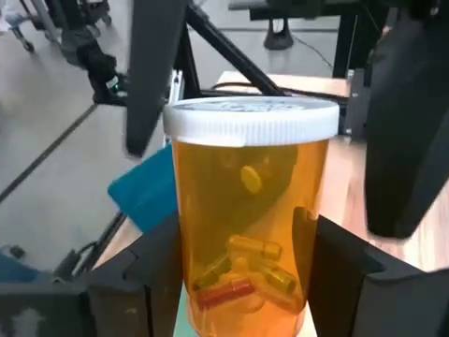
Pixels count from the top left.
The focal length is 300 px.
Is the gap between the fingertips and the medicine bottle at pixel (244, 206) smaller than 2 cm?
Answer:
No.
